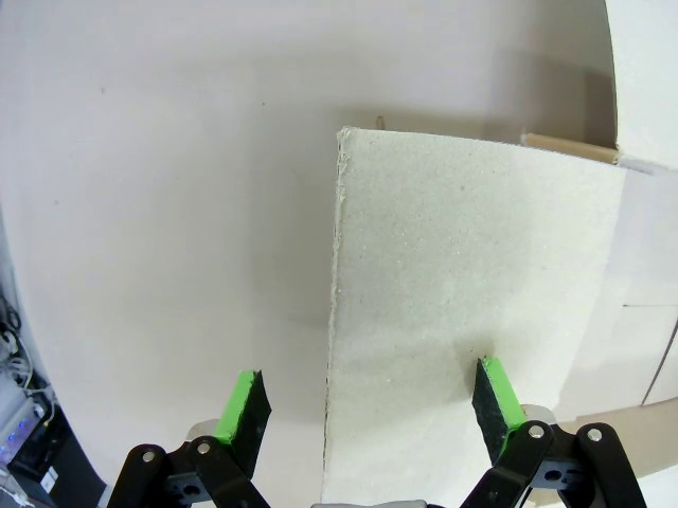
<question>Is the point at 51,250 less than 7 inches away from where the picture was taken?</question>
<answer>No.</answer>
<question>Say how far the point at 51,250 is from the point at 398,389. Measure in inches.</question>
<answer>11.5</answer>
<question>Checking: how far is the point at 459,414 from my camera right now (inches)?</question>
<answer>5.8</answer>
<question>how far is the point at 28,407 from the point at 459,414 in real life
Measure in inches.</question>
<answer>86.7</answer>
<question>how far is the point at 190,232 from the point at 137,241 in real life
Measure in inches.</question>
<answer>1.8</answer>
